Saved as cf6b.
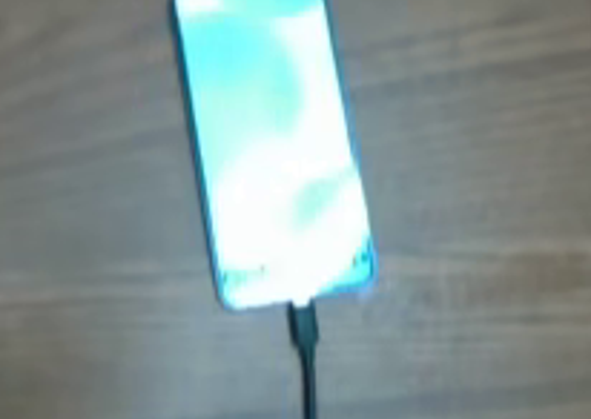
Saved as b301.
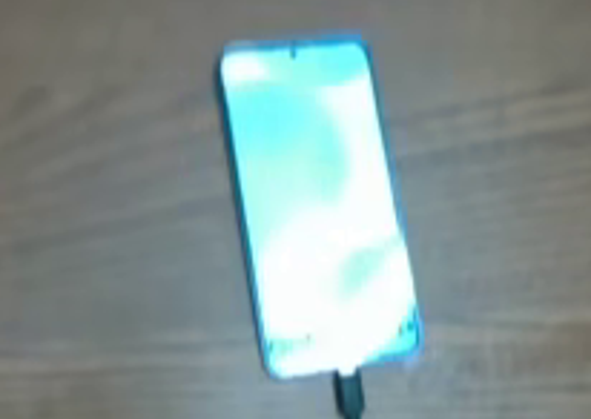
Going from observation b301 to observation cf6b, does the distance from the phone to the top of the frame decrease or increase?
Decrease

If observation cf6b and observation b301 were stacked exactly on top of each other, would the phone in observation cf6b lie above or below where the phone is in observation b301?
Above

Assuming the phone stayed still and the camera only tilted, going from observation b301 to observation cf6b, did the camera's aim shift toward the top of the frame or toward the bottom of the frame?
Toward the bottom of the frame

